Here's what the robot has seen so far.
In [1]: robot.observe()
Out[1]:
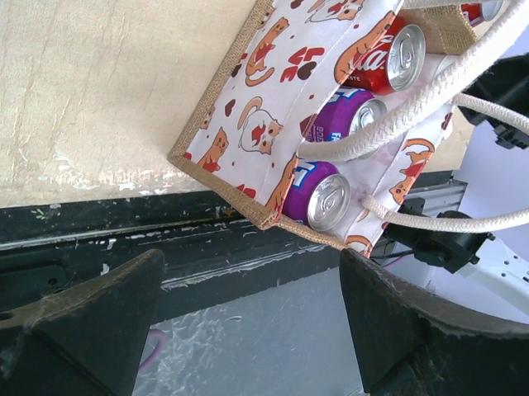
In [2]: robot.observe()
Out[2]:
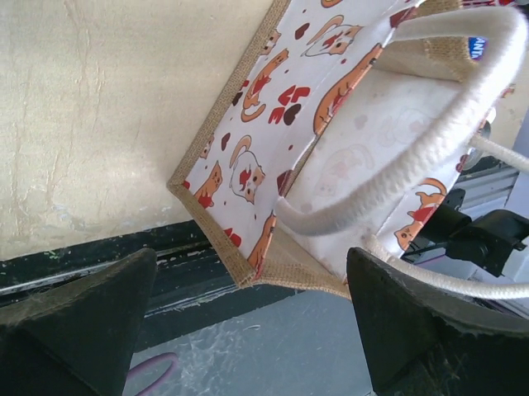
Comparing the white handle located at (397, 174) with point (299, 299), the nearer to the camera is the white handle located at (397, 174).
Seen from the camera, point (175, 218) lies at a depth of 318 millimetres.
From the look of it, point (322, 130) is 168 millimetres from the camera.
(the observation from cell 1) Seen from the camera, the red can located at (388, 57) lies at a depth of 260 millimetres.
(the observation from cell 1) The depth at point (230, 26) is 290 millimetres.
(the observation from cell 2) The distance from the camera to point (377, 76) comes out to 325 millimetres.
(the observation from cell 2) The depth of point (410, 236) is 265 millimetres.
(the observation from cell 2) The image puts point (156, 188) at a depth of 296 millimetres.
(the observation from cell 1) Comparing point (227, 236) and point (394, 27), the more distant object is point (227, 236).
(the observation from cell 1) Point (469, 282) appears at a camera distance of 756 millimetres.
